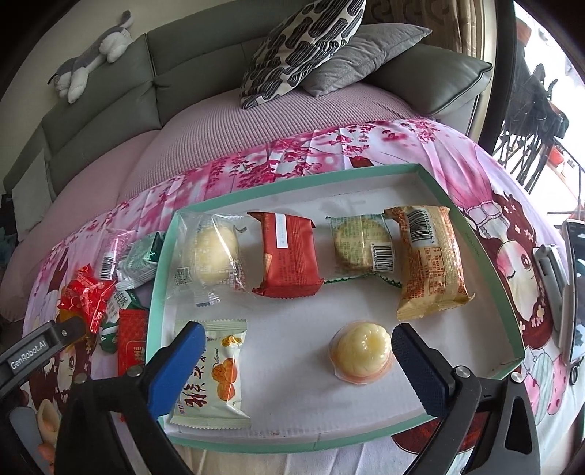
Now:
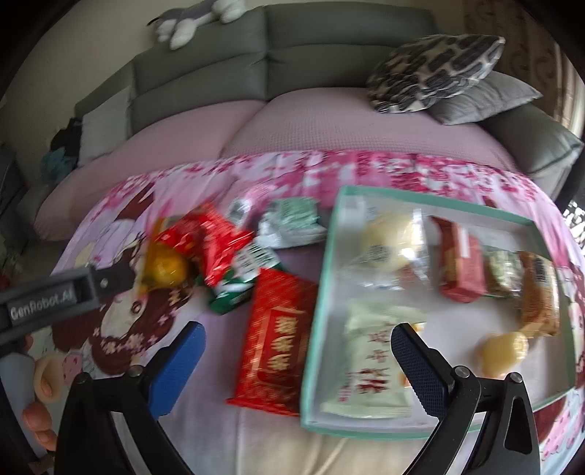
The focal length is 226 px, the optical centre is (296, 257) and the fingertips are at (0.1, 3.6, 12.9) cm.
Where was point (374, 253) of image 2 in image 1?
[179, 277]
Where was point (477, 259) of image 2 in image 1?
[303, 243]
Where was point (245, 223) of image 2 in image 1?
[113, 272]
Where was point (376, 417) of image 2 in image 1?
[221, 427]
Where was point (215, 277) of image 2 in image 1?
[95, 326]
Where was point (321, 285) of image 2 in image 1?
[150, 316]
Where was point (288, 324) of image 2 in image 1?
[141, 353]
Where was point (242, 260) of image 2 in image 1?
[111, 306]
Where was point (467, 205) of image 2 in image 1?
[318, 178]
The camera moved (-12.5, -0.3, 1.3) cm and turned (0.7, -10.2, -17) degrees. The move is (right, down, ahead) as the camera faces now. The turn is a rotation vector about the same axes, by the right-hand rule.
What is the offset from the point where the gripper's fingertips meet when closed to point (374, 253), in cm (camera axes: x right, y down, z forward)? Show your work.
Same point in image 1: (179, 277)
Lens distortion: too large to triangulate
Depth ≈ 16.6 cm
Right of the camera ≈ 6.0 cm
Down from the camera ≈ -0.3 cm
Offset = (right, down, depth) - fingertips = (6.0, -0.3, 16.6) - (0.1, 3.6, 12.9) = (5.9, -3.9, 3.7) cm
Between the fingers? no
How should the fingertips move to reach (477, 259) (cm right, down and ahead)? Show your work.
Same point in image 1: (303, 243)
Lens distortion: too large to triangulate
Depth ≈ 15.5 cm
Right of the camera ≈ 16.3 cm
Down from the camera ≈ 0.1 cm
Offset = (right, down, depth) - fingertips = (16.3, 0.1, 15.5) - (0.1, 3.6, 12.9) = (16.2, -3.5, 2.6) cm
Between the fingers? no
